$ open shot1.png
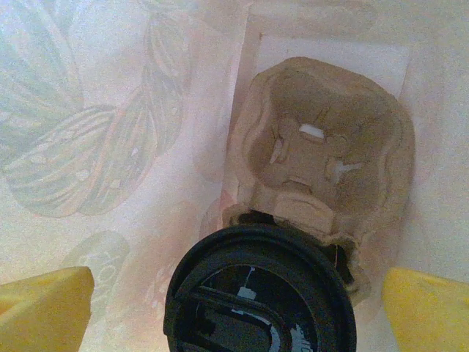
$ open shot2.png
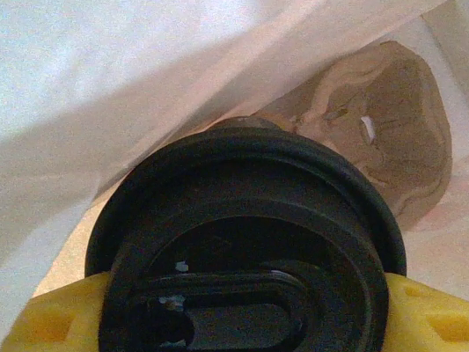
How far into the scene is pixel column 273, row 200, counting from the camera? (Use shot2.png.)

7.2 cm.

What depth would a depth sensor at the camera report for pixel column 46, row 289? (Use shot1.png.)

7.4 cm.

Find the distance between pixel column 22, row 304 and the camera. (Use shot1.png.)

6.7 cm.

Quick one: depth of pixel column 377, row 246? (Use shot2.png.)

9.4 cm.

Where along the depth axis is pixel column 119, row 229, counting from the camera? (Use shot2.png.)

9.3 cm.

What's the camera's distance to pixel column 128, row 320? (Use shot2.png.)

7.9 cm.

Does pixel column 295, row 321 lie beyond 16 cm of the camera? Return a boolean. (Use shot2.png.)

False

